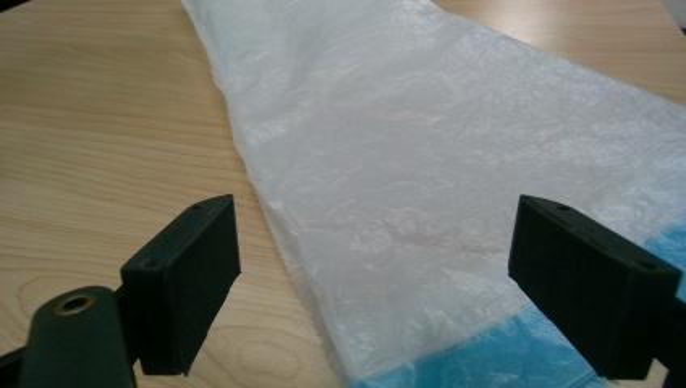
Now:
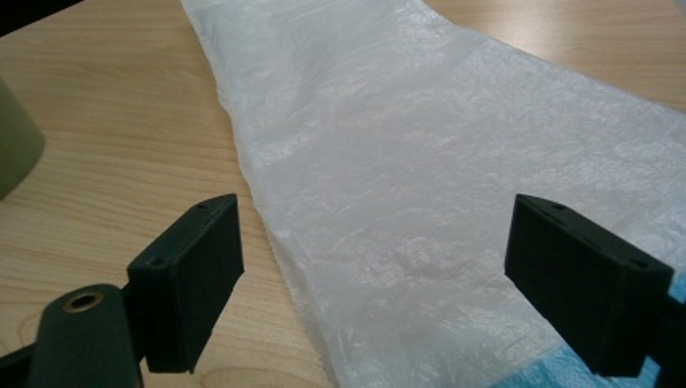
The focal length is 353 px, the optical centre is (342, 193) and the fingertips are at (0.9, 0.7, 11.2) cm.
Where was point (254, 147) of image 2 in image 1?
[248, 126]
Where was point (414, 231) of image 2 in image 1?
[402, 202]
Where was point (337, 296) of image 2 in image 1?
[327, 260]
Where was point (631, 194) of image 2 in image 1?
[606, 169]
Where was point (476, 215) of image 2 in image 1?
[461, 188]
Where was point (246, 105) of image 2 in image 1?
[241, 86]
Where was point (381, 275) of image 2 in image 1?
[369, 242]
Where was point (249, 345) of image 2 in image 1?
[243, 305]
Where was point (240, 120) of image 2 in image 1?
[234, 100]
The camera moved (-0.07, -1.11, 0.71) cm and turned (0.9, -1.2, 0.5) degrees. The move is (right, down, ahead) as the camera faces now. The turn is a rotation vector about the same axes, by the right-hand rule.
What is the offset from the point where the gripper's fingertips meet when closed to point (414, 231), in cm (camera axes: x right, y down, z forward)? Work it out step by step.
Same point in image 1: (402, 202)
Lens distortion: small
Corrected for the turn = (402, 202) rotated by (-0.9, 1.2, -0.5) degrees = (410, 207)
Parallax in y = 207 − 231 = -24 px
Pixels from centre = 207 − 193 = 14 px
Depth = (focal length × move down − pixels from centre × move ahead) / parallax = (353 × (-1.11) − 14 × 0.71) / (-24) = (-391.83 − 9.94) / (-24) = -401.77 / (-24) = 16.7 cm
Right of the camera = (x − centre x) × depth / focal length = (414 − 342) × 16.7 / 353 = 3.4 cm
Down from the camera = (y − centre y) × depth / focal length = (231 − 193) × 16.7 / 353 = 1.8 cm
From the fingertips = (right, down, depth) − fingertips = (3.4, 1.8, 16.7) − (0.9, 0.7, 11.2) = (2.5, 1.1, 5.5) cm
Between the fingers? no
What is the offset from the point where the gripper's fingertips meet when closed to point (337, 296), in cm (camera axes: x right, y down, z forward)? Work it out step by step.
Same point in image 1: (327, 260)
Lens distortion: small
Corrected for the turn = (327, 260) rotated by (-0.9, 1.2, -0.5) degrees = (335, 266)
Parallax in y = 266 − 296 = -30 px
Pixels from centre = 266 − 193 = 73 px
Depth = (focal length × move down − pixels from centre × move ahead) / parallax = (353 × (-1.11) − 73 × 0.71) / (-30) = (-391.83 − 51.83) / (-30) = -443.66 / (-30) = 14.8 cm
Right of the camera = (x − centre x) × depth / focal length = (337 − 342) × 14.8 / 353 = -0.2 cm
Down from the camera = (y − centre y) × depth / focal length = (296 − 193) × 14.8 / 353 = 4.3 cm
From the fingertips = (right, down, depth) − fingertips = (-0.2, 4.3, 14.8) − (0.9, 0.7, 11.2) = (-1.1, 3.6, 3.6) cm
Between the fingers? no
